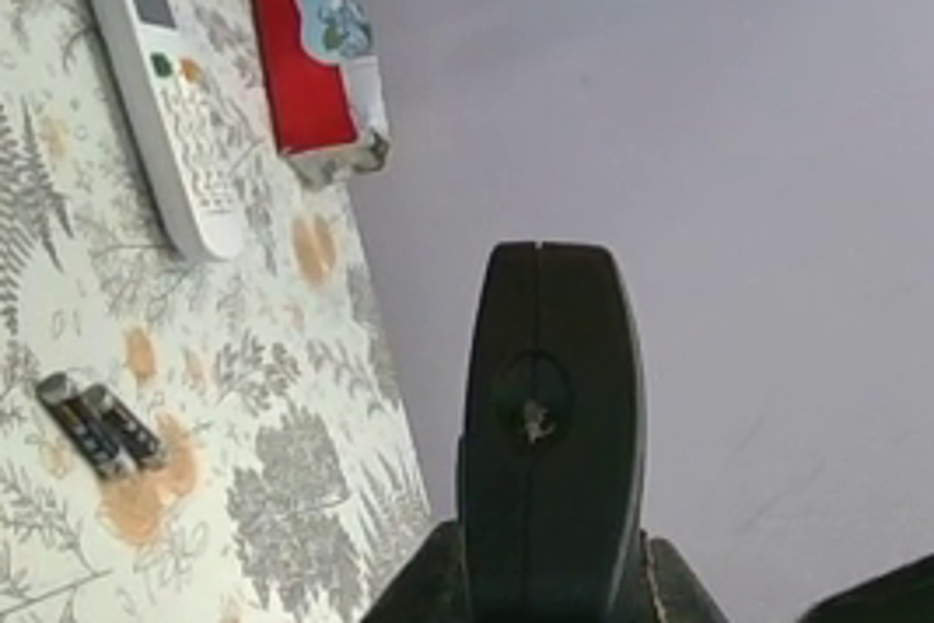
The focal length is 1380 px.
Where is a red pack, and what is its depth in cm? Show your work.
Location: (313, 40)
Endpoints: (258, 23), (358, 5)
Apparent size = √((358 - 258)² + (23 - 5)²) = 102 px
Physical size ≈ 5.6 cm
Depth = focal length × physical size / apparent size = 1380 × 5.6 / 102 = 75.8 cm
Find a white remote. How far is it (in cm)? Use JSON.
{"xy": [190, 152], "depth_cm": 53.2}
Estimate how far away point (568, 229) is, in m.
0.864
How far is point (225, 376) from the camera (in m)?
0.563
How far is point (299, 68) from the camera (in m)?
0.727
